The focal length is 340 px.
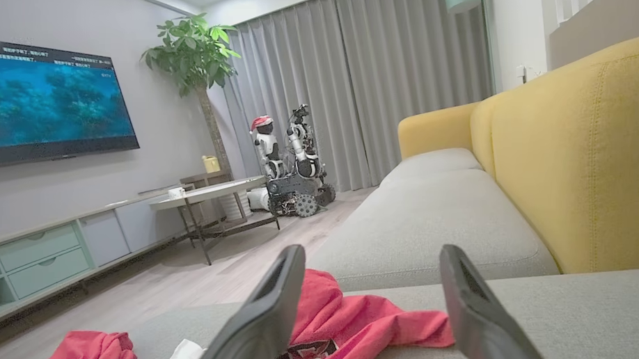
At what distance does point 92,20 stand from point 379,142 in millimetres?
2668

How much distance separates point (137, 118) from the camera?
10.528 feet

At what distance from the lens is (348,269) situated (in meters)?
0.732

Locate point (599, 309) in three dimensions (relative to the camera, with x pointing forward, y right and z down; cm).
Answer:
(32.0, 30.6, 14.0)

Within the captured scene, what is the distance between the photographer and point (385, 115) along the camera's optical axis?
377.6 centimetres

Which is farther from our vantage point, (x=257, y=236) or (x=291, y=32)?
(x=291, y=32)

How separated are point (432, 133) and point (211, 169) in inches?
79.20

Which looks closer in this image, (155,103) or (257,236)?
(257,236)

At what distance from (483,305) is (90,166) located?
10.353 ft

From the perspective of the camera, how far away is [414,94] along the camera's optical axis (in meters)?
3.639

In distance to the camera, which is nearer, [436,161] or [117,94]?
[436,161]

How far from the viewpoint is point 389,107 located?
12.301ft

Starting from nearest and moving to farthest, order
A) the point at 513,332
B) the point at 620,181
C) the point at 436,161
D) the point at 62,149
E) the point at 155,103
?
the point at 513,332, the point at 620,181, the point at 436,161, the point at 62,149, the point at 155,103

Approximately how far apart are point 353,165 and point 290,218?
113.0 centimetres

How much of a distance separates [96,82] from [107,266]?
139.9cm

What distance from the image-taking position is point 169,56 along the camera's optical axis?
3.447m

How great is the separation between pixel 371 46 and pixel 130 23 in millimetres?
2197

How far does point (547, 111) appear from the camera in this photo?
2.198ft

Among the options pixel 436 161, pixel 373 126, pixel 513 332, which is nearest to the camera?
pixel 513 332

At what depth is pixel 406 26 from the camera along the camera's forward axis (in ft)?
11.798

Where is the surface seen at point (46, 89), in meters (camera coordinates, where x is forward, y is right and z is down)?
(2.521, -1.751, -0.572)

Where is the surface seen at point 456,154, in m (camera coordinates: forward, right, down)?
(2.333, 0.951, -0.182)

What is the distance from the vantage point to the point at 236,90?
4.381 meters
